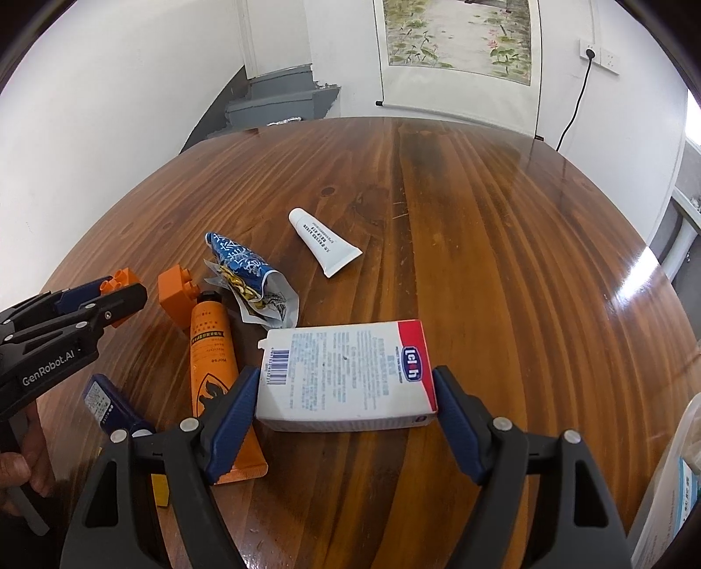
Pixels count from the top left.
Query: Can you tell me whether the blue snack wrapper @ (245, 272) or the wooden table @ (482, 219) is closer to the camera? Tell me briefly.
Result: Should be the blue snack wrapper.
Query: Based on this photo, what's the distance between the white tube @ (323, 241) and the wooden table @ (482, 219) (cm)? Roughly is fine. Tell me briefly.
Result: Roughly 15 cm.
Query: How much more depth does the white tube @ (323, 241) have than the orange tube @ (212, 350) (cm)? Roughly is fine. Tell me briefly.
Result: That's about 6 cm.
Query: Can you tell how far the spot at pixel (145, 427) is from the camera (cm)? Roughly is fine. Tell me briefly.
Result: Depth: 11 cm.
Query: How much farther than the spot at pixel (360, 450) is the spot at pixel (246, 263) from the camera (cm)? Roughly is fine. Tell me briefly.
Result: Just about 3 cm.
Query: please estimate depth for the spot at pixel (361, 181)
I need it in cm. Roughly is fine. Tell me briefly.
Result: Estimated at 28 cm.
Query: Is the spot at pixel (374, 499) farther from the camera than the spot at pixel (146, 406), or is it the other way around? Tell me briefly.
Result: The spot at pixel (146, 406) sits farther back.
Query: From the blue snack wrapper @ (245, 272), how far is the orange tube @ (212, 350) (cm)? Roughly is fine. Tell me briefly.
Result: It's about 5 cm.
